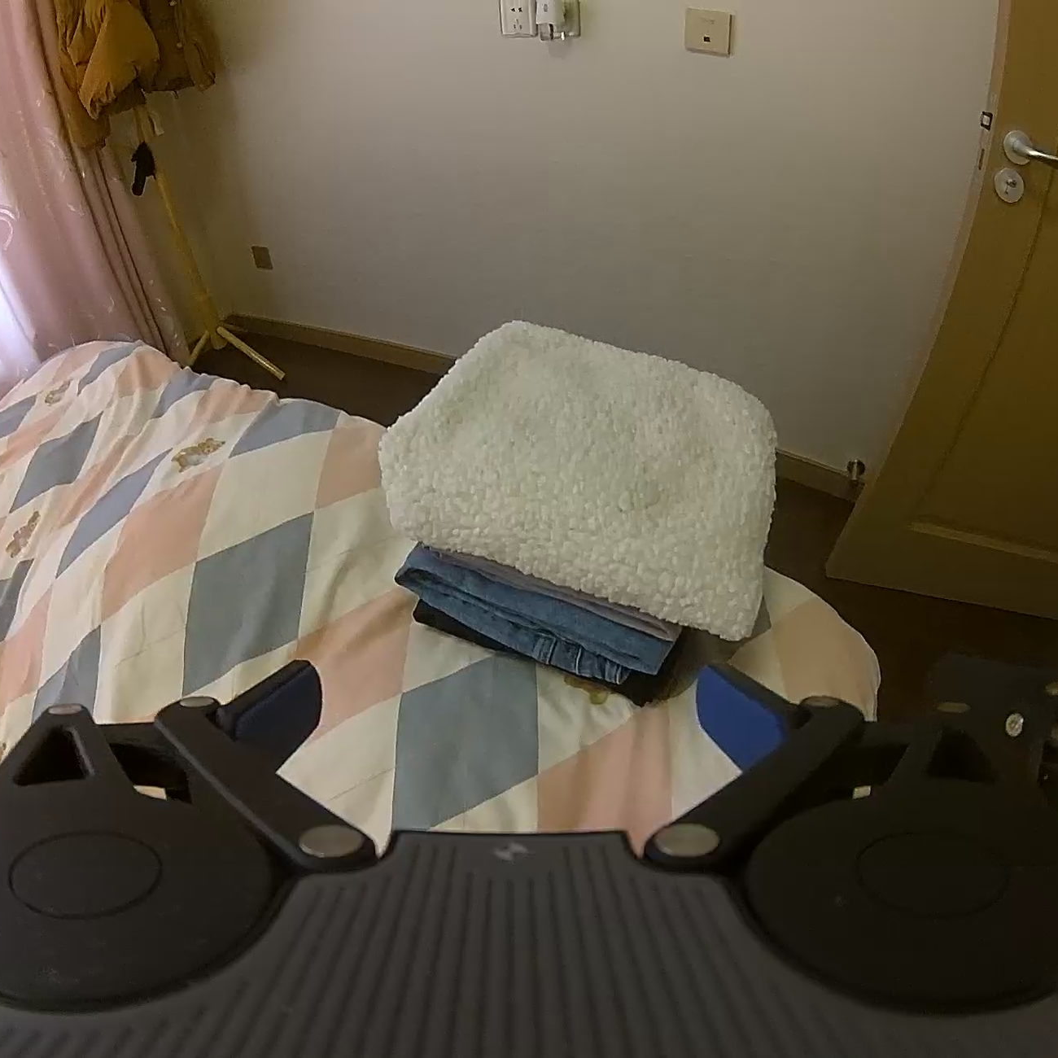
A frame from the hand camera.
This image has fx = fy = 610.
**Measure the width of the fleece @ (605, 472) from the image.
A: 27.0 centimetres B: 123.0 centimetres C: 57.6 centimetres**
A

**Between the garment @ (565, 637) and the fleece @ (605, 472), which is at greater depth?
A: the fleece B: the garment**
B

